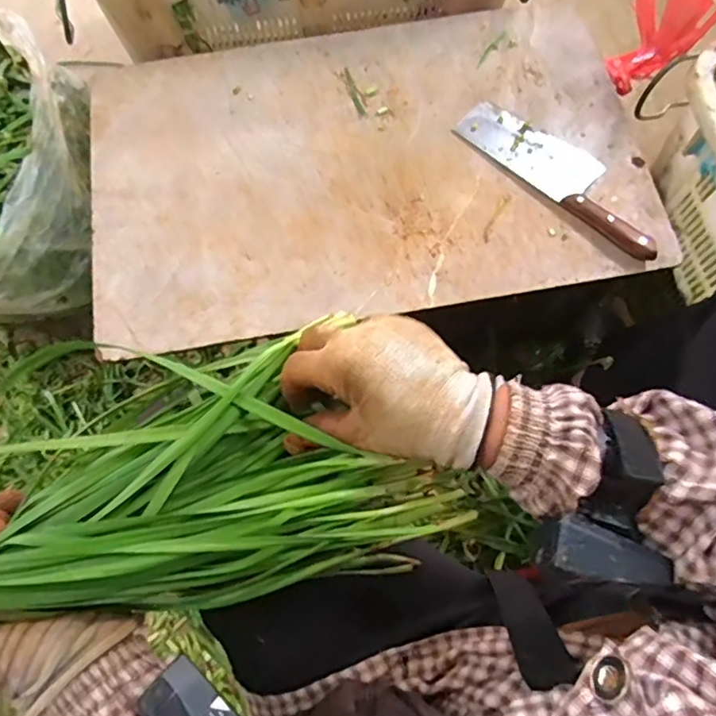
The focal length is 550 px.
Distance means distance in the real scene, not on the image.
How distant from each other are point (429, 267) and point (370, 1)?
0.46 meters

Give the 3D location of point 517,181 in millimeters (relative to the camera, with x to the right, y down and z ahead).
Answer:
(195, -216, 663)

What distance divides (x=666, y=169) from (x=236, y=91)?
0.60m

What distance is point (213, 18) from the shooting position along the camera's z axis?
78.6 centimetres

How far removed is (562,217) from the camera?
2.118 feet

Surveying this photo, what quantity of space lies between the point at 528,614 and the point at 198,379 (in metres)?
0.27

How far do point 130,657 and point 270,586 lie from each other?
0.09 m

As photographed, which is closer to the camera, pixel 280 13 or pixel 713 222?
pixel 713 222

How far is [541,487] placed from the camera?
301 mm

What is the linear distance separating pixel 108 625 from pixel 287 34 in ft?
2.69

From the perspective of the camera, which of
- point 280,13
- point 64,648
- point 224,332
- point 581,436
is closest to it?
point 581,436

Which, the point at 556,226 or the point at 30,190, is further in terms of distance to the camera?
the point at 30,190

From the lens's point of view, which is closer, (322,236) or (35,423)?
(322,236)

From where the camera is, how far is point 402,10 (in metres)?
0.81

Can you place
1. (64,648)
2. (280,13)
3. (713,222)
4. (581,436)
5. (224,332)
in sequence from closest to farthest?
(581,436) → (64,648) → (224,332) → (713,222) → (280,13)

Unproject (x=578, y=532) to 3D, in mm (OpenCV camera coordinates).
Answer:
(114, 90, 288)

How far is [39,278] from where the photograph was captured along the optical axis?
0.79 meters

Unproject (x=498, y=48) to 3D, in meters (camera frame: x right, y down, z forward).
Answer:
(0.187, -0.412, 0.715)

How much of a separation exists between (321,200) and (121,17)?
429 mm

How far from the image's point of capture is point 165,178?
66.8 centimetres

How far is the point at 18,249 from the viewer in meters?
0.75

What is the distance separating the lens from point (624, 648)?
0.28m

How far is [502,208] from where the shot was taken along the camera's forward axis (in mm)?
648
